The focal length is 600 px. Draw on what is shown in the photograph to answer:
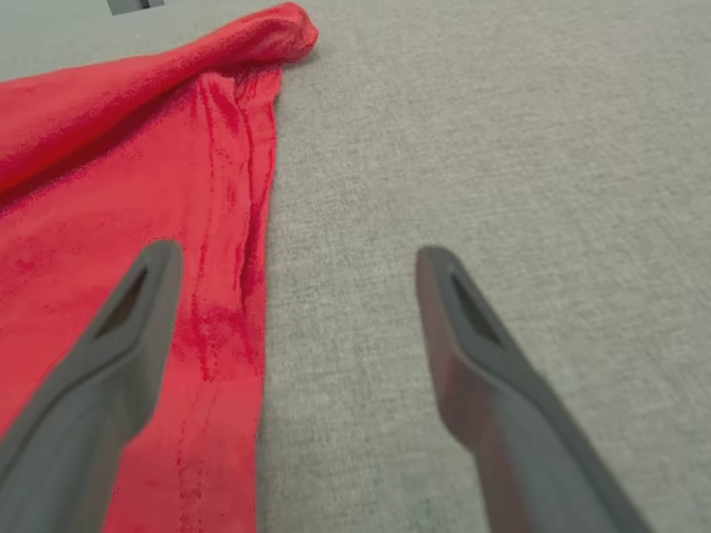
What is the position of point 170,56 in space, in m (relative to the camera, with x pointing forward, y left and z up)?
(0.238, 0.077, 0.088)

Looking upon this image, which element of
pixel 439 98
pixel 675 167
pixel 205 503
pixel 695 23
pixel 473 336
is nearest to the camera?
pixel 473 336

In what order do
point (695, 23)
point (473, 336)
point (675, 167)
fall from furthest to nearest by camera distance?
point (695, 23), point (675, 167), point (473, 336)

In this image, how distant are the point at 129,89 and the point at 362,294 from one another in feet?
0.425

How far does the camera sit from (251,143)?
227 mm

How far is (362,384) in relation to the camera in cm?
16.2

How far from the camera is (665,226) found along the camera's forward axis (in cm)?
19.2

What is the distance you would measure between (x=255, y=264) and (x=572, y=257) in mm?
97

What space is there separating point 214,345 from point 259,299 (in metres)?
0.022

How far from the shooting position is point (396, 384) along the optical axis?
16.2cm

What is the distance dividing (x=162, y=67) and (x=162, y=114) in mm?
19

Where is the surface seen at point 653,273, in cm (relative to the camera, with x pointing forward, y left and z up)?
(18.0, -8.5, -0.2)

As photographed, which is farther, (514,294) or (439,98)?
(439,98)

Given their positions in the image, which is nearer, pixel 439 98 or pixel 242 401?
pixel 242 401

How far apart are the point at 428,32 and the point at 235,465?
23.6cm

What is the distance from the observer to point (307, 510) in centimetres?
14.2

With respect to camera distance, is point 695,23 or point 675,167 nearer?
point 675,167

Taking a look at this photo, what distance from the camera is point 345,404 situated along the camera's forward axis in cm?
15.9

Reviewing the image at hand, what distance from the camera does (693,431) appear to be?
14.8 cm

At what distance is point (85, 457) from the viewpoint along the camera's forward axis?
0.068 metres

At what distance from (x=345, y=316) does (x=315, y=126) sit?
0.328 feet

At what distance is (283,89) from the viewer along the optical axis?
269mm

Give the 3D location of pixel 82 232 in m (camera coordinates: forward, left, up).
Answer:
(0.195, 0.093, 0.012)
